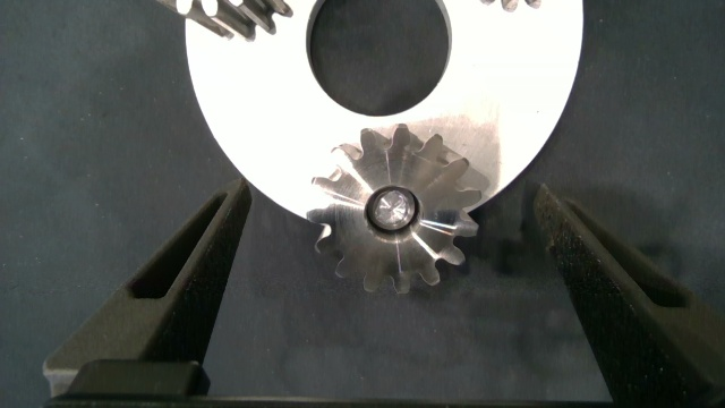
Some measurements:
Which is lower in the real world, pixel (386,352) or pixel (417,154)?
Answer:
Pixel (386,352)
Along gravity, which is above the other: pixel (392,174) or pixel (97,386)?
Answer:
Pixel (97,386)
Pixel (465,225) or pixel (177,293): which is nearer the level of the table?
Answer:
Pixel (465,225)
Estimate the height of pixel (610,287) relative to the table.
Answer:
0.062 m
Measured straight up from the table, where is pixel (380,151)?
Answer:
0.041 m
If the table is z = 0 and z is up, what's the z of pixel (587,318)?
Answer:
0.054 m
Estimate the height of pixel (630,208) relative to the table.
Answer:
0.000 m
